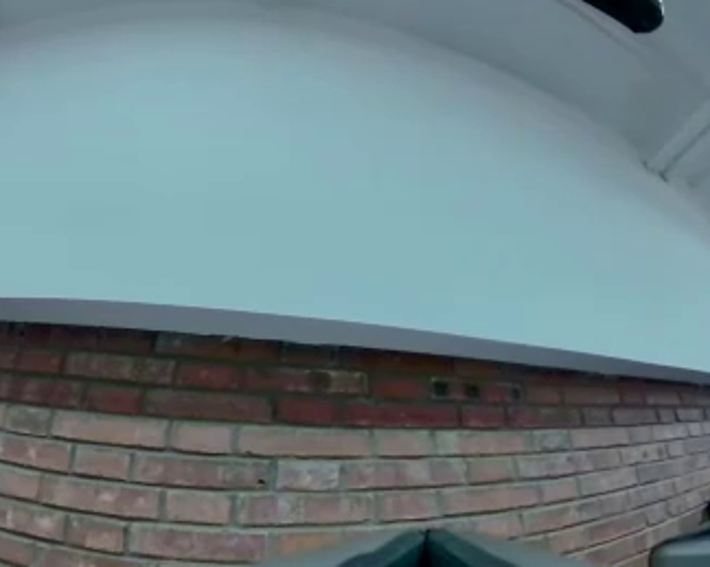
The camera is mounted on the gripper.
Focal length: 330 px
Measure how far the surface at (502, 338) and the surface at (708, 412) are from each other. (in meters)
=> 1.096
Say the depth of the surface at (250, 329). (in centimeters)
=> 54.5
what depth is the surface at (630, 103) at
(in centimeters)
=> 157.1
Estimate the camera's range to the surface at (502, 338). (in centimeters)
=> 55.7
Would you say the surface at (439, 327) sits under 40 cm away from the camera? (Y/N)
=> N.
